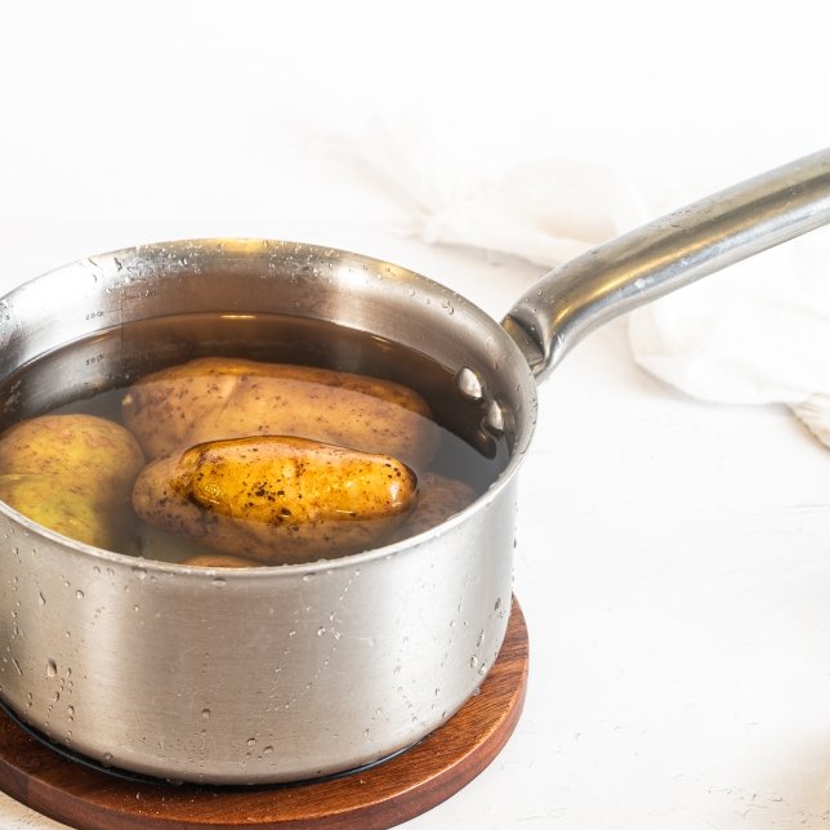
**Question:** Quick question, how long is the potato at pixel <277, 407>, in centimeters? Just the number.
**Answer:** 9.7

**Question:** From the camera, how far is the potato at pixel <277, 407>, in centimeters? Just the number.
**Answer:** 84.9

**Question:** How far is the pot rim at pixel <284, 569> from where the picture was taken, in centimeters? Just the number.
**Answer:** 73.1

